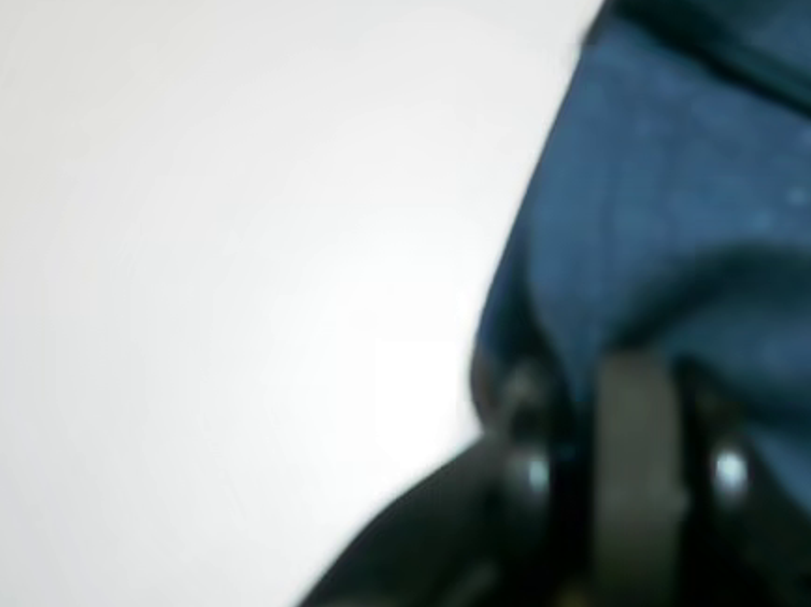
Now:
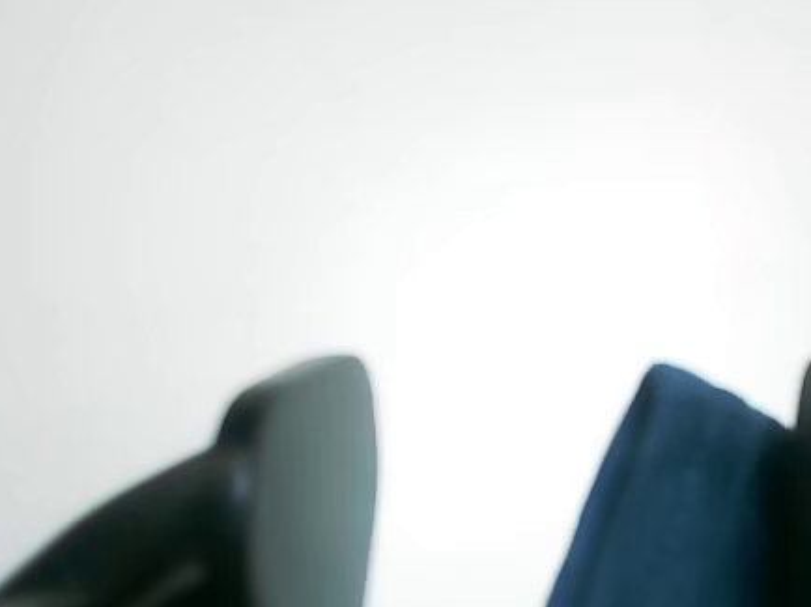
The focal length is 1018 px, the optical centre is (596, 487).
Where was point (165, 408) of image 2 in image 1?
out of view
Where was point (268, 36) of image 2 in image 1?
out of view
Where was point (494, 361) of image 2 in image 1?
out of view
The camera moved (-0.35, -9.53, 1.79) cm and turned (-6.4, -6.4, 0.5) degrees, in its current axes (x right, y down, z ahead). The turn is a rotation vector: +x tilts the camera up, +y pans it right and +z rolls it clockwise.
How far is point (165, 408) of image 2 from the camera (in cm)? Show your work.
Same point in image 1: out of view, so can't triangulate
Depth by eye ≈ 12.8 cm
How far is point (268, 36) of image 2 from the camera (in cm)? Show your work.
Same point in image 1: out of view, so can't triangulate
Depth by eye ≈ 14.2 cm
